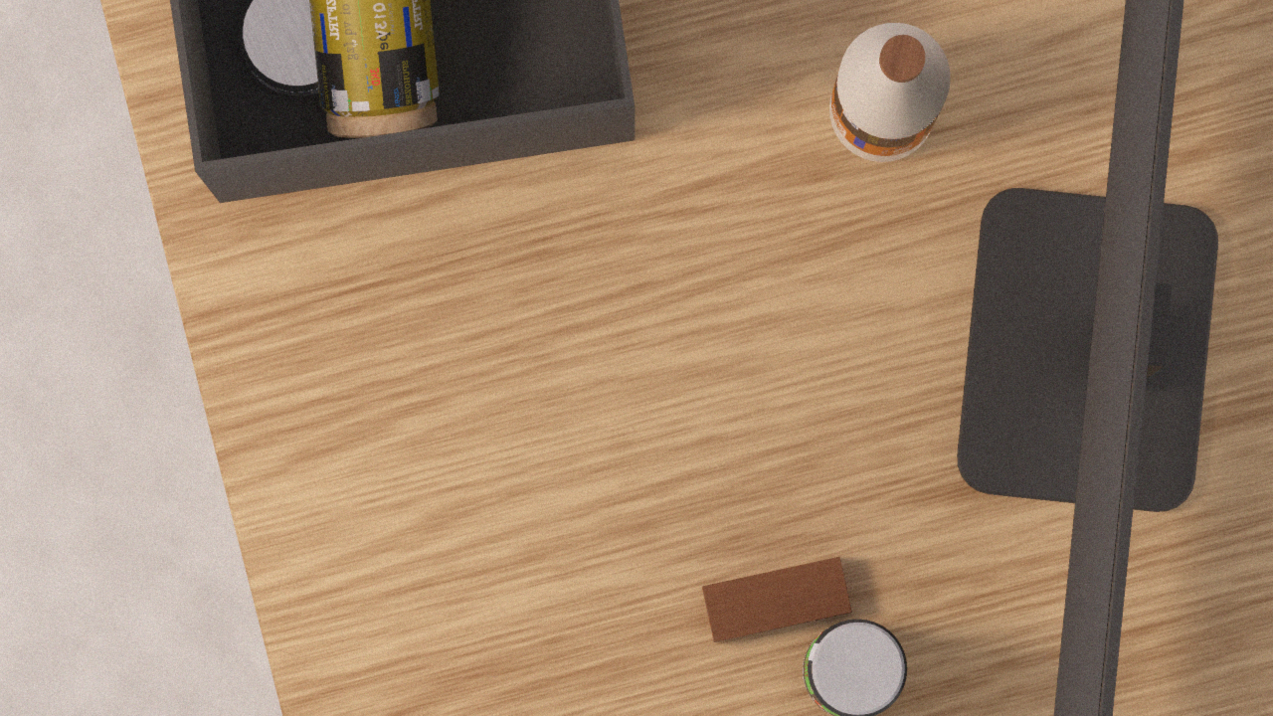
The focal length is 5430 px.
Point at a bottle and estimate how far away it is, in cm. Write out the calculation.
Position in the image: (889, 91)
Endpoints: (839, 69), (938, 115)
Apparent size = sqrt((938 - 839)^2 + (115 - 69)^2) = 109 px
Physical size: about 7.4 cm
Distance from the camera = focal length * physical size / apparent size = 5430 * 7.4 / 109 = 368.6 cm
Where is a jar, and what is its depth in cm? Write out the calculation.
Position in the image: (375, 66)
Endpoints: (316, 71), (435, 59)
Apparent size = sqrt((435 - 316)^2 + (71 - 59)^2) = 120 px
Physical size: about 8.3 cm
Distance from the camera = focal length * physical size / apparent size = 5430 * 8.3 / 120 = 375.6 cm
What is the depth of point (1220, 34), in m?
3.890
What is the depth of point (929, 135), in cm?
388.5
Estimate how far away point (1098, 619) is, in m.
3.477
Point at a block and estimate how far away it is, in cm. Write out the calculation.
Position in the image: (777, 599)
Endpoints: (708, 614), (845, 584)
Apparent size = sqrt((845 - 708)^2 + (614 - 584)^2) = 140 px
Physical size: about 9.9 cm
Distance from the camera = focal length * physical size / apparent size = 5430 * 9.9 / 140 = 384.0 cm
